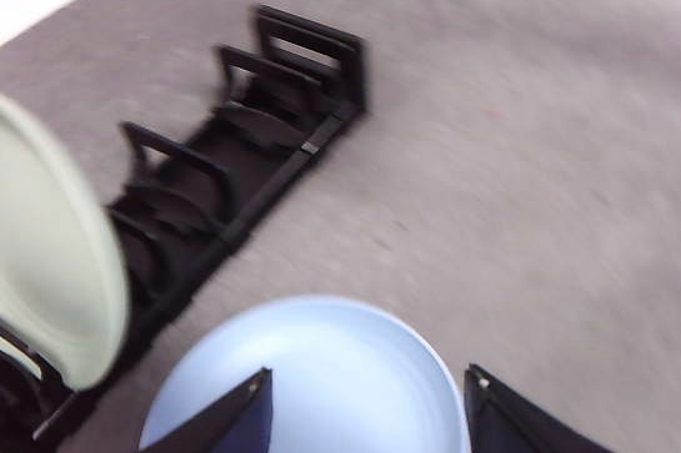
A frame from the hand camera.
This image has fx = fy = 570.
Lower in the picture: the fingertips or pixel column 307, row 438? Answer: Pixel column 307, row 438
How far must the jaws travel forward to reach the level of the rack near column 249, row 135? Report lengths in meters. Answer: 0.412 meters
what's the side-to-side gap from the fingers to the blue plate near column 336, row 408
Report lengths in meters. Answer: Left: 0.022 meters
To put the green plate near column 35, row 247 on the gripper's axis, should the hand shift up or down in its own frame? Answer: Down
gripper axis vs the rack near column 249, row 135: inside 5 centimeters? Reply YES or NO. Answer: NO
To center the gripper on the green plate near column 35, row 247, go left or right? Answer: Left
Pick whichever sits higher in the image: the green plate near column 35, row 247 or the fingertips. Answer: The green plate near column 35, row 247
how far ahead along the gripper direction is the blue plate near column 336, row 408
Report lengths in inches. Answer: 8.3 inches
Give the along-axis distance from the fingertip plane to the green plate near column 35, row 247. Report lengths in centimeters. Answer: 23.9 centimeters
